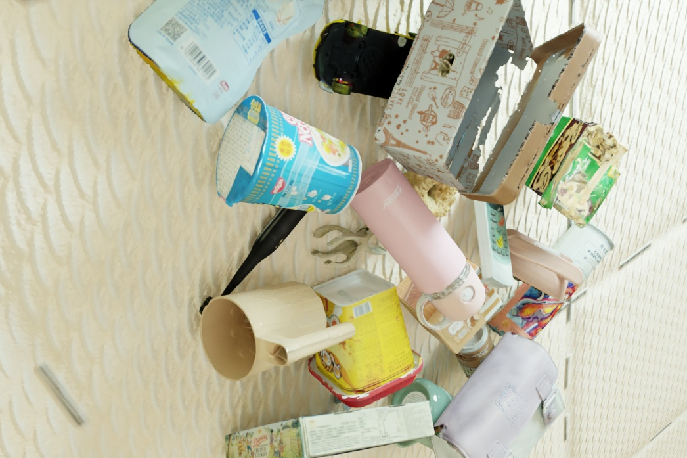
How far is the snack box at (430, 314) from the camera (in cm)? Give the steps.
Edge pixels: (405, 276), (471, 339)
Physical size parallel to the image plane ≈ 11.9 cm
Size in the image = √((471 − 405)² + (339 − 276)²) = 91 px
Focal length ≈ 600 px
Distance from the camera = focal length × physical size / size in the image = 600 × 11.9 / 91 = 78.5 cm
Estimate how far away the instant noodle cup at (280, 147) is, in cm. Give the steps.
Edge pixels: (216, 164), (361, 164)
Physical size parallel to the image plane ≈ 13.4 cm
Size in the image = 361 − 216 = 145 px
Distance from the camera = focal length × physical size / size in the image = 600 × 13.4 / 145 = 55.4 cm
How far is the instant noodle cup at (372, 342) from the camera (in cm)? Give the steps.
Edge pixels: (365, 269), (365, 406)
Physical size parallel to the image plane ≈ 16.0 cm
Size in the image = 406 − 269 = 137 px
Distance from the camera = focal length × physical size / size in the image = 600 × 16.0 / 137 = 70.1 cm
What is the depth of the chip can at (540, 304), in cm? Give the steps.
Edge pixels: (593, 225), (500, 335)
Physical size parallel to the image plane ≈ 21.8 cm
Size in the image = √((593 − 500)² + (335 − 225)²) = 144 px
Distance from the camera = focal length × physical size / size in the image = 600 × 21.8 / 144 = 90.8 cm
